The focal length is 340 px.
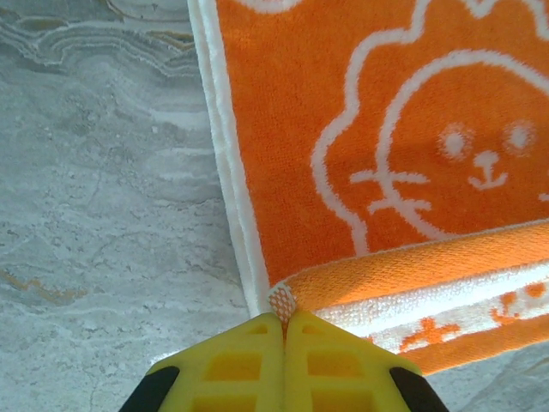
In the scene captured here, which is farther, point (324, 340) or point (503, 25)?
point (503, 25)

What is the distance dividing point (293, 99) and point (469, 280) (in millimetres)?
108

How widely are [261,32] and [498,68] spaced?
0.370 ft

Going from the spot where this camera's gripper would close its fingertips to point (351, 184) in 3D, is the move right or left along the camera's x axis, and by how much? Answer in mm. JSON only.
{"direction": "right", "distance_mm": 30}

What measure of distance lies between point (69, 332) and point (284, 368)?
11.6 cm

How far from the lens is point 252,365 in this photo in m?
0.07

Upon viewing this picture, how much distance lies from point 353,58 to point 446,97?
0.05 m

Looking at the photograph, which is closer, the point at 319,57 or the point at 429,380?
the point at 319,57

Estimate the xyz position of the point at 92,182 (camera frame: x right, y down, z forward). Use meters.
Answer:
(-0.076, -0.010, 0.136)

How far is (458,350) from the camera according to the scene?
0.542 ft

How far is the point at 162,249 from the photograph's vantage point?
0.14 m

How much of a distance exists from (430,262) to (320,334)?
0.07 meters

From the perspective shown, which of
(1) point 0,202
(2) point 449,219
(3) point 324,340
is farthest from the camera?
(2) point 449,219

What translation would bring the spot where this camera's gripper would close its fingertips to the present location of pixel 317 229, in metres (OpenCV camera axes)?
(0.015, -0.025, 0.051)

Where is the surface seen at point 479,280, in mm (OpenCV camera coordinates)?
(87, 32, 146)

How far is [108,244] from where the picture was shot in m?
0.14

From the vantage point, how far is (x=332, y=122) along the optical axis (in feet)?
0.47

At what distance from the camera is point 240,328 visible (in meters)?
0.08

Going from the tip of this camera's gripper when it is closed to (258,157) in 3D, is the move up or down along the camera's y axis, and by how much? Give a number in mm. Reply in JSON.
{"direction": "up", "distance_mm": 55}

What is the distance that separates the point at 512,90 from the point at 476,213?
61mm

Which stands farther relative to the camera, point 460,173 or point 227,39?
point 460,173

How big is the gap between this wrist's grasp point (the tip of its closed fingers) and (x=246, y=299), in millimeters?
58

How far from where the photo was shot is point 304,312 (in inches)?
3.54

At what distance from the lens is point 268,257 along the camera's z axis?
0.14m

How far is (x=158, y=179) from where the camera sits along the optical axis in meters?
0.14

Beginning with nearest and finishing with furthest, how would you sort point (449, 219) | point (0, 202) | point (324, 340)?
point (324, 340), point (0, 202), point (449, 219)

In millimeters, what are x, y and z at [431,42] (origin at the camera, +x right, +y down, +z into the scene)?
(68, -73, 149)
